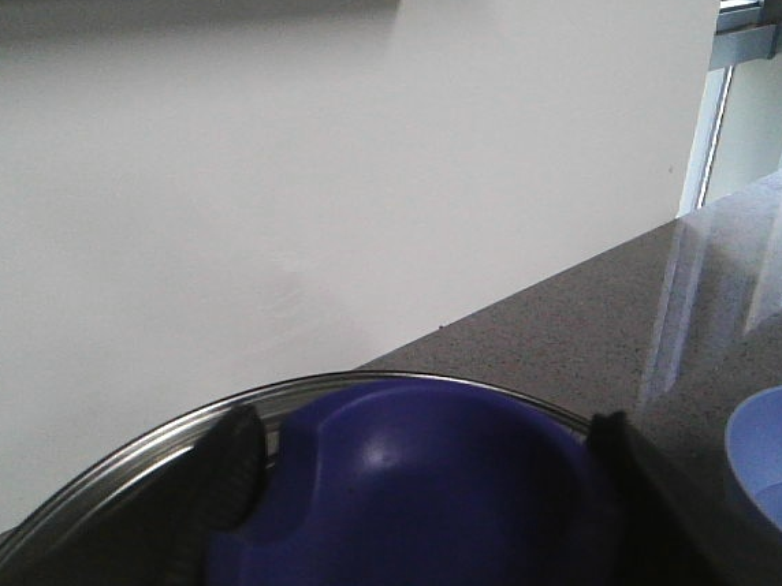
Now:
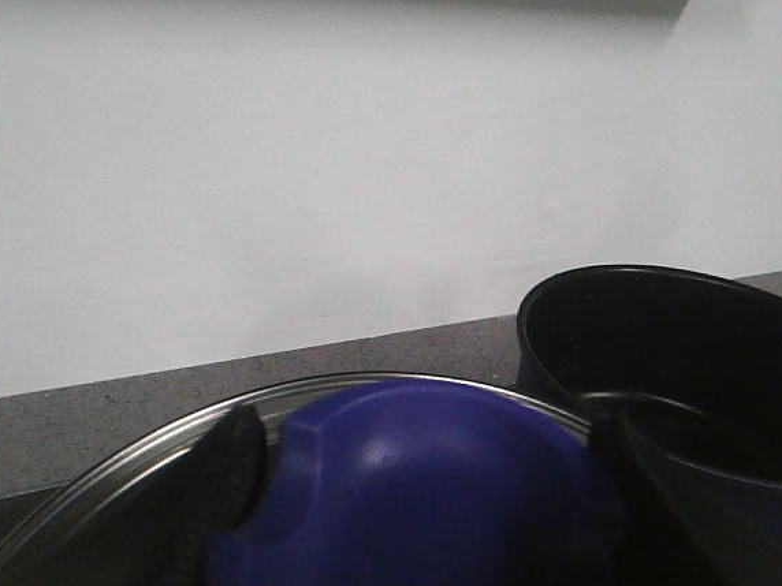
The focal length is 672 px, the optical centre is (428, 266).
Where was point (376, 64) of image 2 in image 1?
out of view
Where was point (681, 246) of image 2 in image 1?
[469, 268]
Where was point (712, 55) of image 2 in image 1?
[454, 44]
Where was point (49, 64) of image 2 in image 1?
out of view
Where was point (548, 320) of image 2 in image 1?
hidden
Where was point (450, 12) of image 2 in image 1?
[29, 48]
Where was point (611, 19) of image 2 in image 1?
[304, 20]
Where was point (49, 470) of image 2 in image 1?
out of view
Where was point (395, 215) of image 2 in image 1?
[39, 345]
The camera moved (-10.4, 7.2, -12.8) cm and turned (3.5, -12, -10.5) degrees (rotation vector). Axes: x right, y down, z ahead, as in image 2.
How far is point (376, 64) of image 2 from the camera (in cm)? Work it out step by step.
In image 1: out of view, so can't triangulate
Estimated depth ≈ 45.0 cm
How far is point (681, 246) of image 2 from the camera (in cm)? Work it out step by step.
In image 1: (469, 268)
Lens distortion: small
Without the rotation = (469, 268) rotated by (-3.5, 12, 10.5) degrees = (609, 331)
Parallax in y = 331 − 246 = 85 px
Pixels from centre = 331 − 266 = 65 px
Depth = (focal length × move down − pixels from centre × move ahead) / parallax = (672 × 7.2 − 65 × (-12.8)) / 85 = (4838.4 − (-832)) / 85 = 5670.4 / 85 = 66.7 cm
